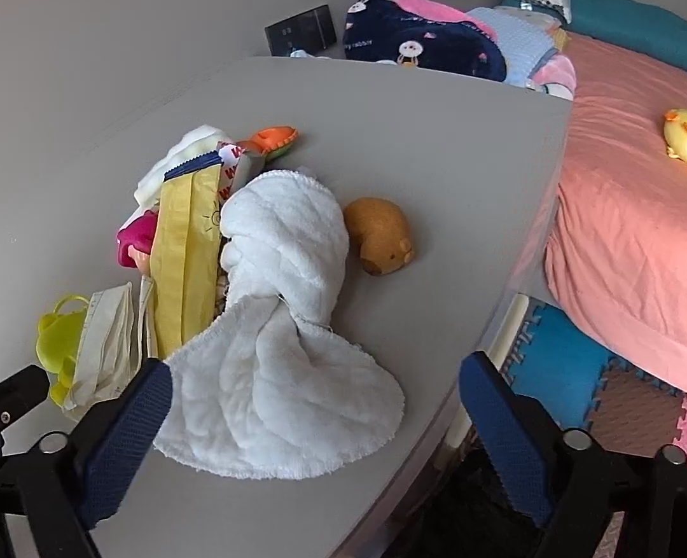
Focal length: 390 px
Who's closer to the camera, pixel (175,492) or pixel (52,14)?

pixel (175,492)

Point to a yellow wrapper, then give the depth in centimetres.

(184,247), 19.9 centimetres

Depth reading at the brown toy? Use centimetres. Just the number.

20.5

